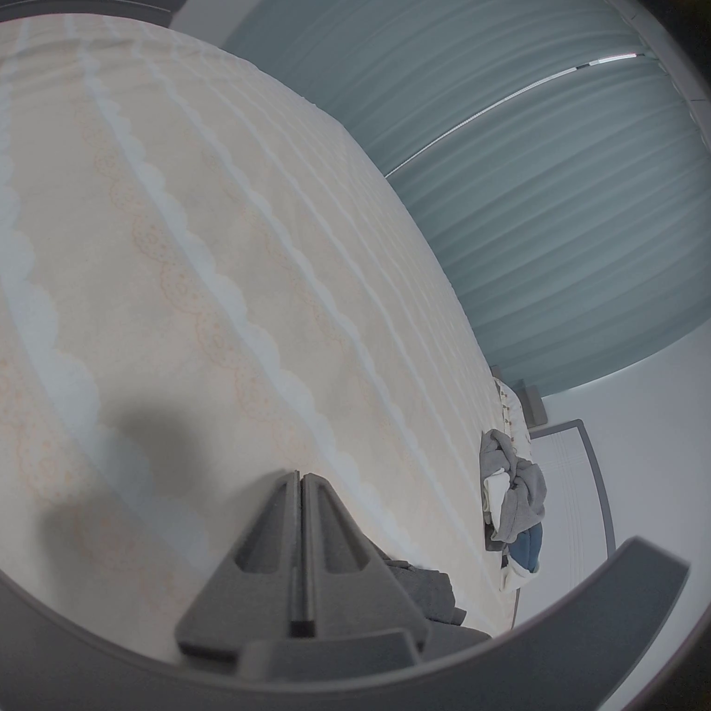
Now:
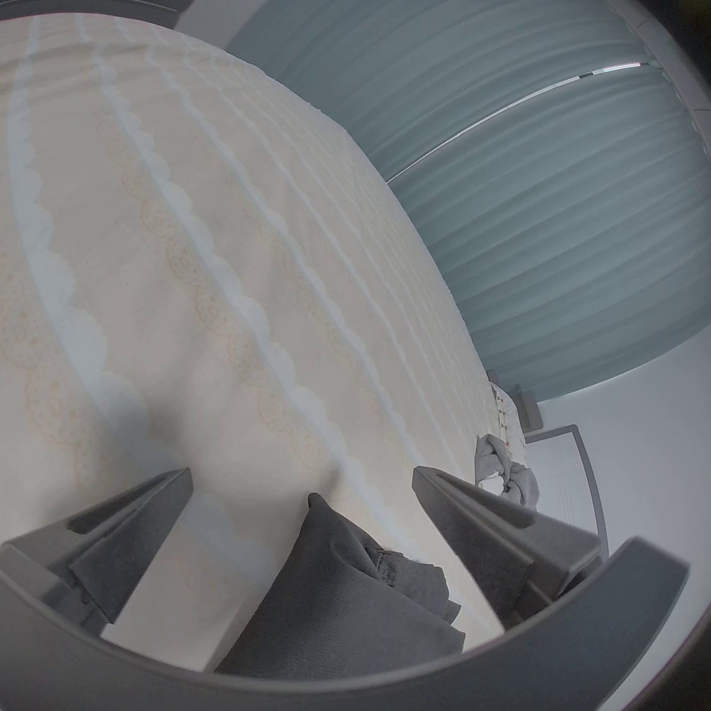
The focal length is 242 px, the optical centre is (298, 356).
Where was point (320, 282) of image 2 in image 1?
[307, 263]
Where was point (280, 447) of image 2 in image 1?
[254, 440]
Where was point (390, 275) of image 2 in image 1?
[387, 263]
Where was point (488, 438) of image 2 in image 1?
[493, 433]
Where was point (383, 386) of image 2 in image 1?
[379, 376]
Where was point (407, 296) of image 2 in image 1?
[406, 286]
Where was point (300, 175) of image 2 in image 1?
[289, 160]
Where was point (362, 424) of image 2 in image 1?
[355, 416]
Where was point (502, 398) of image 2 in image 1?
[506, 393]
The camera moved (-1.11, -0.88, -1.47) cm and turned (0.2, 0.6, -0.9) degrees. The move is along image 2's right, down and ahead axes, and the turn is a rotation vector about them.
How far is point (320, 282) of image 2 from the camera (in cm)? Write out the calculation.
In image 1: (307, 263)
Lens distortion: small
With the camera's turn undone = (307, 263) rotated by (-0.2, -0.6, 0.9) degrees = (306, 264)
Disparity in y = 264 - 282 = -18 px
Pixels from centre = 264 - 356 = -92 px
Depth = (focal length * move down - pixels from centre * move ahead) / disparity = (242 * (-0.88) - (-92) * (-1.47)) / (-18) = (-212.96 - 135.24) / (-18) = -348.2 / (-18) = 19.3 cm
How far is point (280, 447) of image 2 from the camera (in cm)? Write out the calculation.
In image 1: (254, 440)
Lens distortion: small
With the camera's turn undone = (254, 440) rotated by (-0.2, -0.6, 0.9) degrees = (250, 440)
Disparity in x = 250 - 280 = -30 px
Pixels from centre = 250 - 298 = -48 px
Depth = (focal length * move right - pixels from centre * move ahead) / disparity = (242 * (-1.11) - (-48) * (-1.47)) / (-30) = (-268.62 - 70.56) / (-30) = -339.18 / (-30) = 11.3 cm
